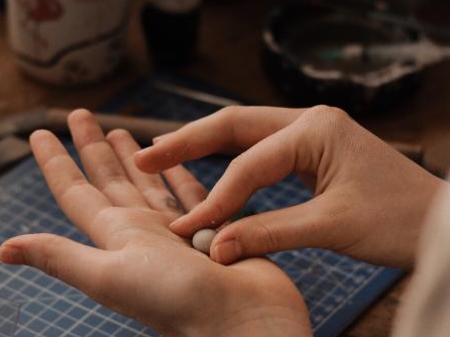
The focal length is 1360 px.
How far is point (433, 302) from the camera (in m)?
0.625
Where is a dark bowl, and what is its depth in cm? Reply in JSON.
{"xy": [335, 75], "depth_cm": 105.9}
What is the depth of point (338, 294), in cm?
92.8
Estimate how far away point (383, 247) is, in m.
0.843
